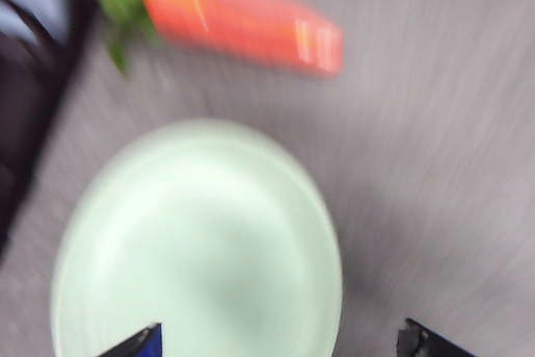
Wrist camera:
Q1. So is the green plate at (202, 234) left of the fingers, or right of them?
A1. Left.

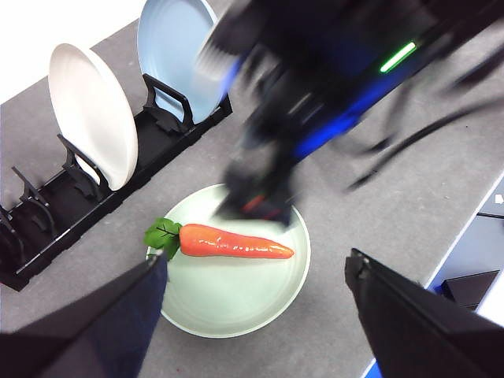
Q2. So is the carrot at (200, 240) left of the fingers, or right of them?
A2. Left.

